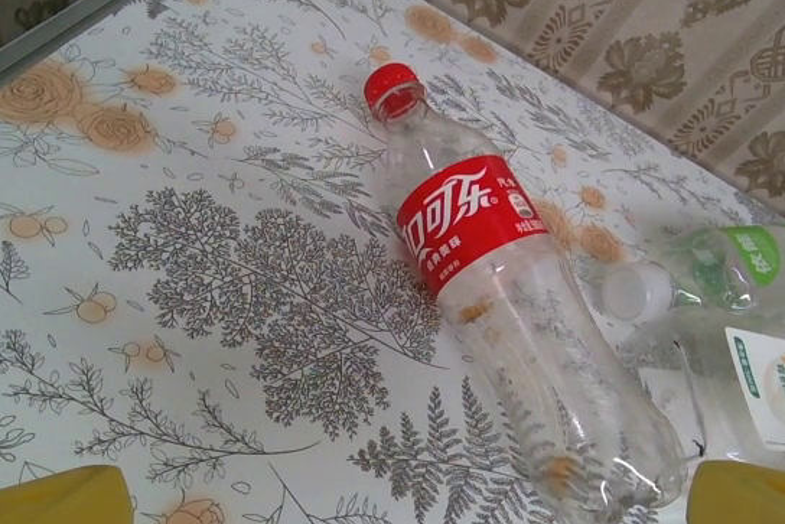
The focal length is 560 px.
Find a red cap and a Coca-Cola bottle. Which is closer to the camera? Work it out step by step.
Red cap: pixel (394, 74), depth: about 29.4 cm
Coca-Cola bottle: pixel (602, 452), depth: about 21.9 cm
Compare the depths: 21.9 < 29.4
Closer: Coca-Cola bottle
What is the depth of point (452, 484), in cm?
24.1
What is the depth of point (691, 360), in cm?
26.1
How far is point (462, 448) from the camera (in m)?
0.251
